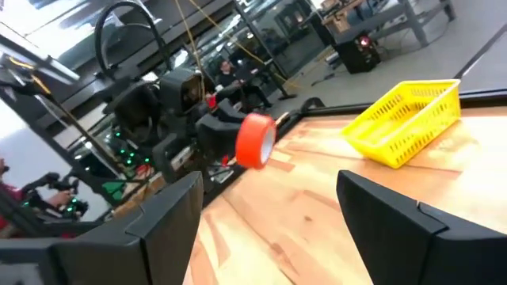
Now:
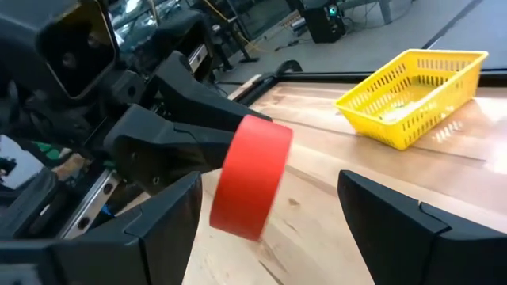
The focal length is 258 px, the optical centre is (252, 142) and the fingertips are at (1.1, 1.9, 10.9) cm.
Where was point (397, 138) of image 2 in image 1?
[390, 159]
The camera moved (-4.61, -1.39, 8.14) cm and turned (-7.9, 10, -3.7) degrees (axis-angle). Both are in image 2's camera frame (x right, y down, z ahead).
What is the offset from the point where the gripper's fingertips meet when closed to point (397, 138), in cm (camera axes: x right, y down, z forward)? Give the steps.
In image 1: (390, 159)
Lens distortion: small
With the camera's turn undone = (390, 159) rotated by (7.9, -10, 3.7) degrees = (336, 130)
Parallax in x = 336 - 397 = -61 px
Pixels from centre = 336 - 252 = 84 px
Depth = (focal length · move right - pixels from centre · move ahead) / parallax = (258 · (-4.61) - 84 · 8.14) / (-61) = (-1189.38 - 683.76) / (-61) = -1873.14 / (-61) = 30.7 cm
Right of the camera = (x - centre x) · depth / focal length = (397 - 252) · 30.7 / 258 = 17.3 cm
Down from the camera = (y - centre y) · depth / focal length = (138 - 142) · 30.7 / 258 = -0.5 cm
From the fingertips = (right, down, depth) - fingertips = (17.3, -0.5, 30.7) - (1.1, 1.9, 10.9) = (16.2, -2.4, 19.8) cm
Between the fingers? no
